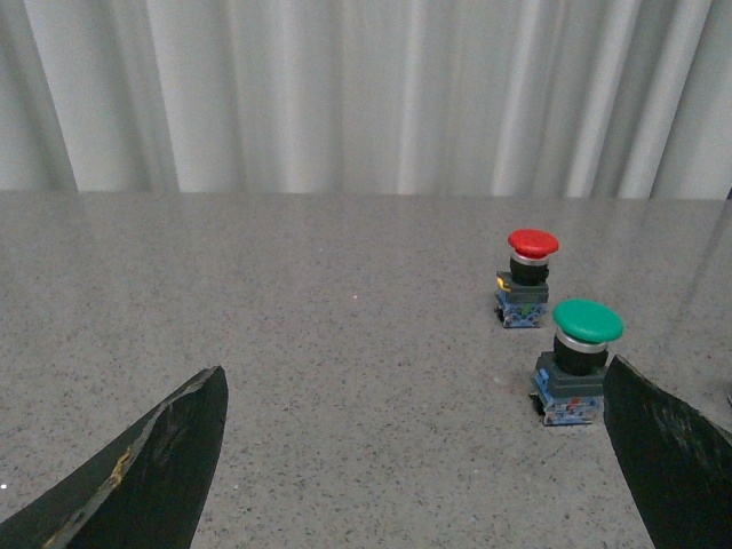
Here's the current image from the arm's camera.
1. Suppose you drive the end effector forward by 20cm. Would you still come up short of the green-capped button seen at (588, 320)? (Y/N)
N
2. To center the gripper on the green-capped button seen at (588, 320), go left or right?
Going by the photo, right.
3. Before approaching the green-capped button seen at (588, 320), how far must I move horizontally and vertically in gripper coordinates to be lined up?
The gripper should go 11.7cm to the right and 8.2cm down.
